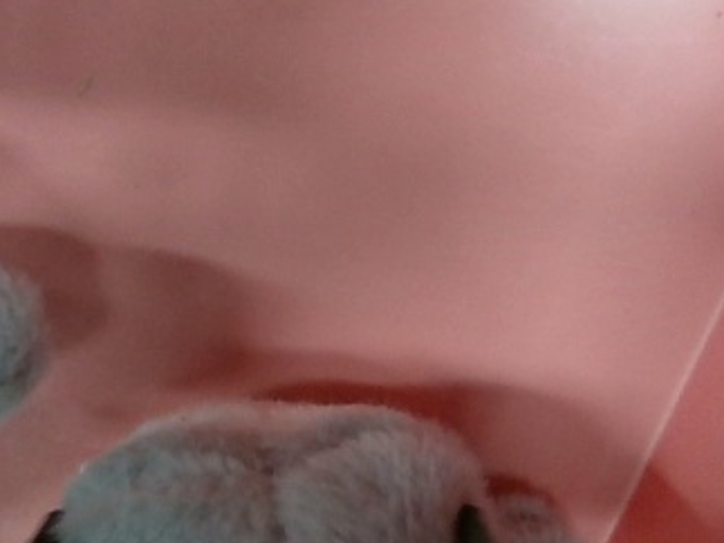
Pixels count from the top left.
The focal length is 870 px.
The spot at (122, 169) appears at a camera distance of 16.4 centimetres.
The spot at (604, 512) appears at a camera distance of 18.5 centimetres.
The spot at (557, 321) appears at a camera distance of 17.0 centimetres.
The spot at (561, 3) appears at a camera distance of 14.9 centimetres.
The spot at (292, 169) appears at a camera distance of 16.2 centimetres.
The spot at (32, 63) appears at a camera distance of 15.7 centimetres.
